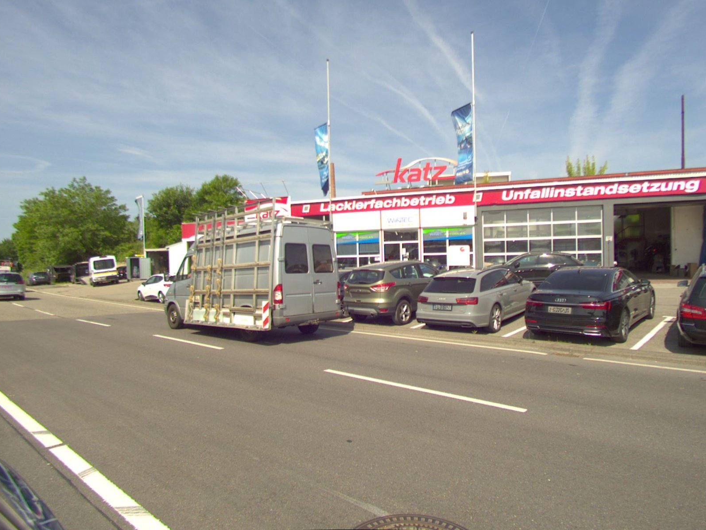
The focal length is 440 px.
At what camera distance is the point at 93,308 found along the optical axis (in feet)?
67.3

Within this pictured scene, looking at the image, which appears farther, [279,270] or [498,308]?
[498,308]

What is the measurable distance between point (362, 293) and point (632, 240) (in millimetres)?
32287

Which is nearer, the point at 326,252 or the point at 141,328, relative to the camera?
the point at 326,252

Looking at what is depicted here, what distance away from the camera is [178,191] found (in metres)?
53.0

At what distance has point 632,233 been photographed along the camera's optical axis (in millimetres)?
33428

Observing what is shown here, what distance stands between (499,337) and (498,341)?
271 millimetres

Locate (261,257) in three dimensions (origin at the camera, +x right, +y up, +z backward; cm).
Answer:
(-191, 15, -925)

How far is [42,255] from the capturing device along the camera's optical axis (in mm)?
59764

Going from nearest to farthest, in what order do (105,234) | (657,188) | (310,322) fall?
(310,322), (657,188), (105,234)

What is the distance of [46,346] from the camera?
946 centimetres

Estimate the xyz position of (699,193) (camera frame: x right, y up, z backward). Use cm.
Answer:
(1459, 292, -1823)

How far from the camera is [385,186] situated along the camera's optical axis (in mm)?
29025

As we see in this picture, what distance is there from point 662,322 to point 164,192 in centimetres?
5199

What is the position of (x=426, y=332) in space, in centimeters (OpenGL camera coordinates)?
(174, -154, -1033)

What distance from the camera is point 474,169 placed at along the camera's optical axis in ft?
69.3

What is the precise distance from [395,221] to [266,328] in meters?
14.7

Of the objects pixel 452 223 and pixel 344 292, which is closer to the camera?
pixel 344 292

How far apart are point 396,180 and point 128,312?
687 inches

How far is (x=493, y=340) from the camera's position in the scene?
9.01m

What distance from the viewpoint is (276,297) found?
350 inches

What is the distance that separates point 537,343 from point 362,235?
4.14 meters

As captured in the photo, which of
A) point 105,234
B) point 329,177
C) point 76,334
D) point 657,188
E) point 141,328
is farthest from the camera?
point 105,234
